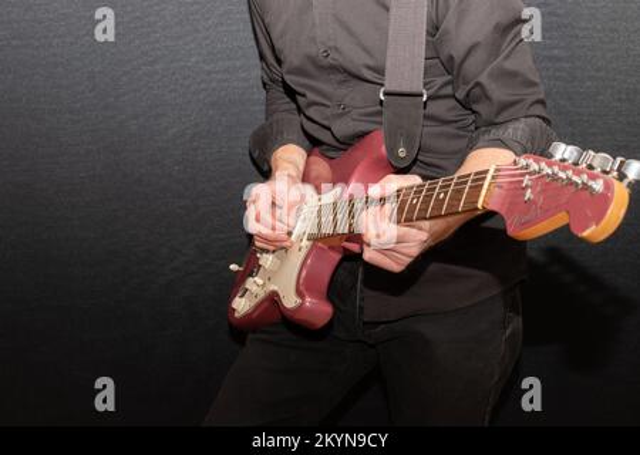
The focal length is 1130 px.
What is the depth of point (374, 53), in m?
1.941
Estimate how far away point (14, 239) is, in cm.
264.7
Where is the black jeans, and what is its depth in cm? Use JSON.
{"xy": [401, 351], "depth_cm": 199.0}
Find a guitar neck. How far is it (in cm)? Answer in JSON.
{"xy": [400, 205], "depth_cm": 180.2}
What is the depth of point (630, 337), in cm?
261.7
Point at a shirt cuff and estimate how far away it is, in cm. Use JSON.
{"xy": [516, 137], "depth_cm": 178.4}
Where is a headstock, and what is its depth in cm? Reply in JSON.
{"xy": [563, 192], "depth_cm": 154.1}
